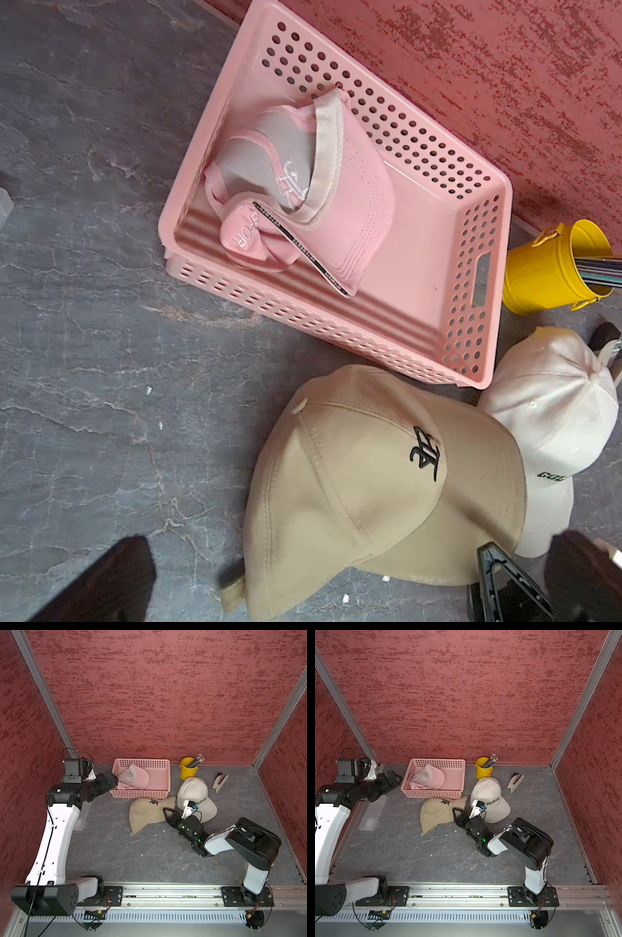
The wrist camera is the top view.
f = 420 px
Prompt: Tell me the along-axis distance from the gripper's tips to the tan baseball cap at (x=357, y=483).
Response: 16.9 cm forward.

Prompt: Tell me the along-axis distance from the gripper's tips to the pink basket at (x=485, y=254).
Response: 41.2 cm forward.

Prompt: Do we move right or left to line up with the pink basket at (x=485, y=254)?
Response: Hmm, right.

